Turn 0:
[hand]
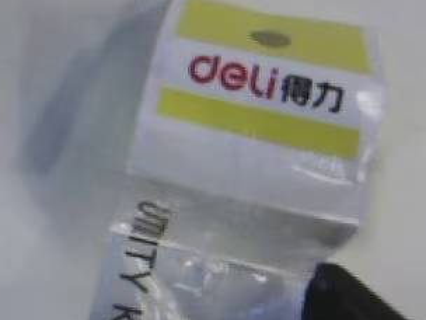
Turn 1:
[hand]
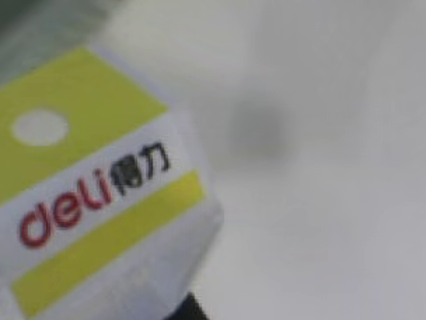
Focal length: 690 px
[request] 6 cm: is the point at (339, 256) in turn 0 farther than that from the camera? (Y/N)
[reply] Y
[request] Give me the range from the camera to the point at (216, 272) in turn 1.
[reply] 23.6 cm
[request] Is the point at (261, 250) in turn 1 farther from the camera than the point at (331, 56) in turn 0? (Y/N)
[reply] Y
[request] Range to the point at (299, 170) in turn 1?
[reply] 22.8 cm
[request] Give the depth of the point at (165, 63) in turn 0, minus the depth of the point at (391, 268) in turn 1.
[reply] -11.7 cm
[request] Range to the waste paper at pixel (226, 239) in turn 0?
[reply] 12.0 cm
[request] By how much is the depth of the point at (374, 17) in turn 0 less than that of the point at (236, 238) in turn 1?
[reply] 9.9 cm
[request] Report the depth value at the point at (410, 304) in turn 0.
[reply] 15.4 cm
